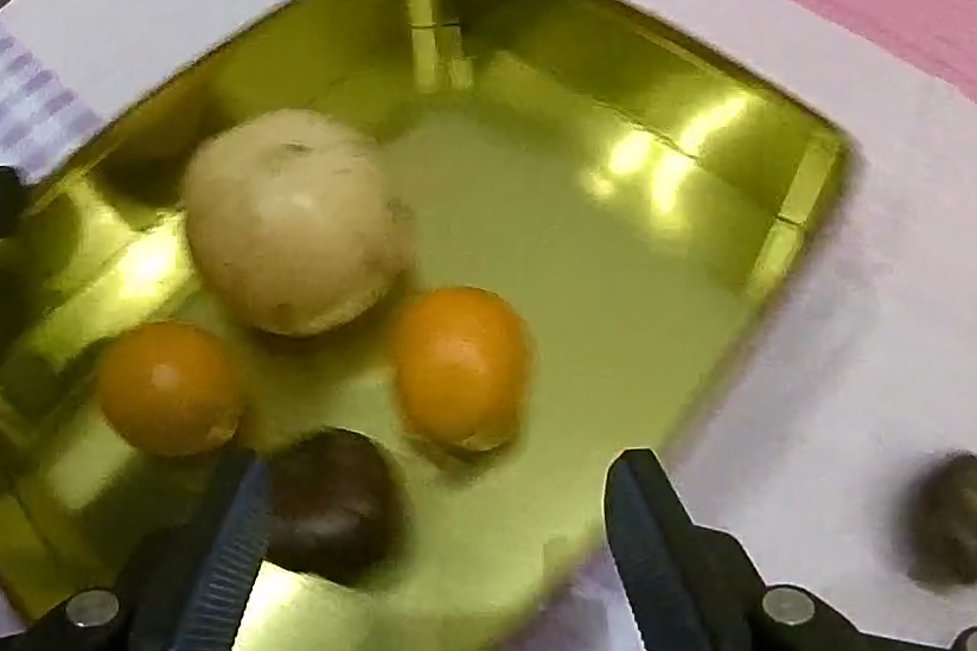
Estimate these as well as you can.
Q1. 0.88 inches: is the large pale round fruit near (293, 214) wider than that?
1: No 2: Yes
A1. 2

Q2. Compare the depth of the large pale round fruit near (293, 214) and the dark brown fruit near (332, 480). Which is farther?
1: the large pale round fruit 2: the dark brown fruit
A2. 1

Q3. How much is the distance from the gold tray near (582, 165) to the large pale round fruit near (293, 214)?
1: 2.5 inches 2: 4.1 inches
A3. 2

Q4. Let me know the depth of the gold tray.
1: 2.1 inches 2: 4.4 inches 3: 19.8 inches 4: 9.4 inches
A4. 4

